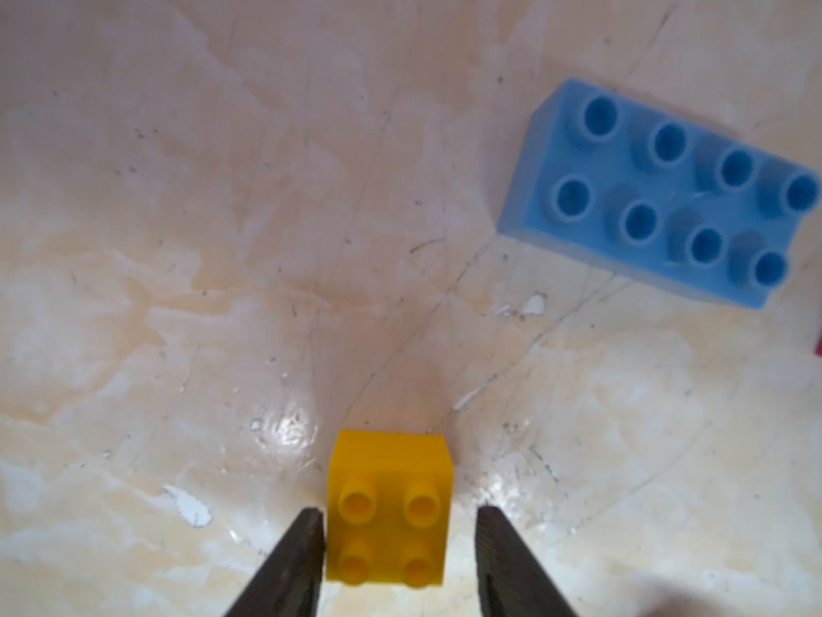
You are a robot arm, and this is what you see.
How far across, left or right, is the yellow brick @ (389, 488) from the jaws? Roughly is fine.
2 mm left
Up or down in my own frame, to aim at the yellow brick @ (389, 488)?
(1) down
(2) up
2
